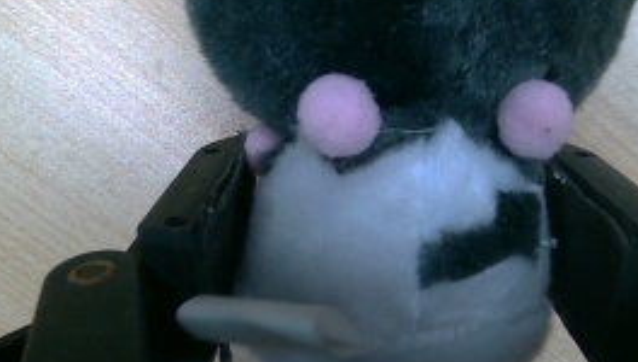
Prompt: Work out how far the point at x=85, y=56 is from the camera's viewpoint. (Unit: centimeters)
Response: 11.8

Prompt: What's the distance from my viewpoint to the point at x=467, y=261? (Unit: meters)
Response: 0.068

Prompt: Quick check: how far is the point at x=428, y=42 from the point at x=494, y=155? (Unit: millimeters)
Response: 18

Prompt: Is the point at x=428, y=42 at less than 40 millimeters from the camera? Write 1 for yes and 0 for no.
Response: 0

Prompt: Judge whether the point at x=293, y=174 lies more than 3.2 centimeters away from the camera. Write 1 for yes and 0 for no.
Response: 1

